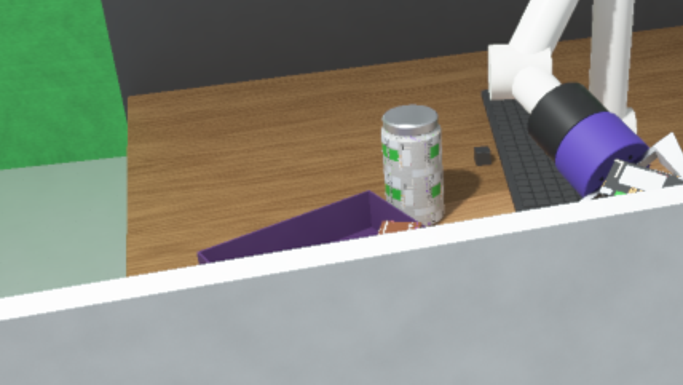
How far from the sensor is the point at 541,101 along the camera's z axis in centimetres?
96.0

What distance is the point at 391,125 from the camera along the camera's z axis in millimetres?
1237

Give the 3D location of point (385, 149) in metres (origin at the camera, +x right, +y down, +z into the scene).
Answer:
(0.056, -0.055, 1.261)

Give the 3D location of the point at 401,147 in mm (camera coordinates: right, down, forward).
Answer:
(75, -56, 1239)

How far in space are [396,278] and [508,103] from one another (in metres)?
1.106

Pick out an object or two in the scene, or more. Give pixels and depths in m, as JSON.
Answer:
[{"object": "jar", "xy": [414, 162], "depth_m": 1.245}]

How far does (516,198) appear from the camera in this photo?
1.317 m

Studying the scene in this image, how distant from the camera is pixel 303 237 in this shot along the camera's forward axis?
49.30 inches

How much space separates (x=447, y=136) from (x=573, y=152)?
0.634 m

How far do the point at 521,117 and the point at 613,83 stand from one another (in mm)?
456

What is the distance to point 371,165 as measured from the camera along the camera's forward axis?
58.25 inches

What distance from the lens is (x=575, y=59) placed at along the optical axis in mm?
1805

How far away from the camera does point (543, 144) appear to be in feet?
3.159

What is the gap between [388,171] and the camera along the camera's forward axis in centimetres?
127.1

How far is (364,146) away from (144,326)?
1.034m
